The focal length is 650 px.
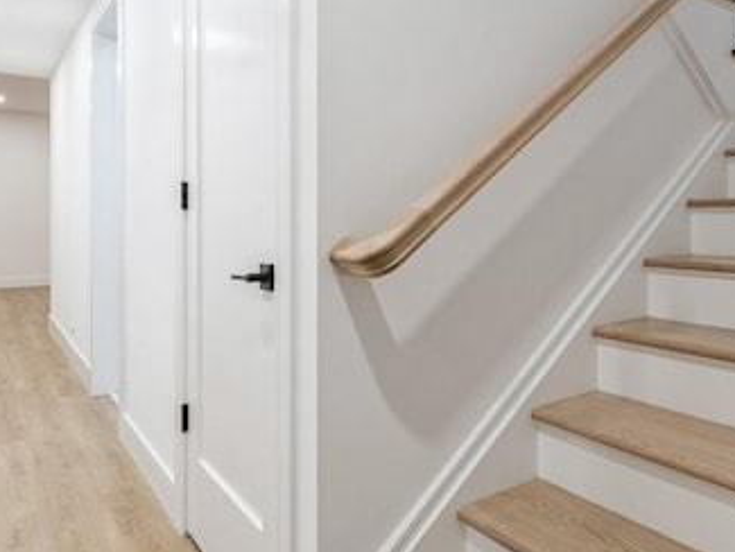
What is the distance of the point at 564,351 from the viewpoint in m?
1.66

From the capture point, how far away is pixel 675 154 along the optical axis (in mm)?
1995

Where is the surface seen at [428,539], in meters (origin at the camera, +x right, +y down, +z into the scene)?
(0.14, 0.58, 1.46)

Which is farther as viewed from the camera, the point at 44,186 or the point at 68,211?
the point at 44,186

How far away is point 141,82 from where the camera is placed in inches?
108

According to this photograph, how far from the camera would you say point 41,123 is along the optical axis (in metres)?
9.00

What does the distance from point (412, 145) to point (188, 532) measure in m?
1.56

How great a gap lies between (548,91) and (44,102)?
8.36 meters

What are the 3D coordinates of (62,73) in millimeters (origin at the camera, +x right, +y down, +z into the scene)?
(-2378, -1608, 5259)

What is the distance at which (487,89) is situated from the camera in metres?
1.51

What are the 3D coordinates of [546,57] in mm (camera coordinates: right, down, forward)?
(469, -570, 1624)

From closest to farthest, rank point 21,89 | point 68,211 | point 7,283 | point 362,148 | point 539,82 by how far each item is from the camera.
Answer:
point 362,148 < point 539,82 < point 68,211 < point 21,89 < point 7,283

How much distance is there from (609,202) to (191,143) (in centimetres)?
131

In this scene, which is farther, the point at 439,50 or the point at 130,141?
the point at 130,141

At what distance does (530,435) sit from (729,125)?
4.58 feet

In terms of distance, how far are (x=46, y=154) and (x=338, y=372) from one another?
29.3 ft

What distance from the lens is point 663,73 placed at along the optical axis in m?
1.94

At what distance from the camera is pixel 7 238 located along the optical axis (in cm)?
897

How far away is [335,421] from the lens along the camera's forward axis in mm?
1352

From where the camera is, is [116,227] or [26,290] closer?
[116,227]

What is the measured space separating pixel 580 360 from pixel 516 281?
0.98 ft

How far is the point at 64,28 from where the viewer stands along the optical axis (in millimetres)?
4469

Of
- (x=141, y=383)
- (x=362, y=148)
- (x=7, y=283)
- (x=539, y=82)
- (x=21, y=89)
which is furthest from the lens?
(x=7, y=283)
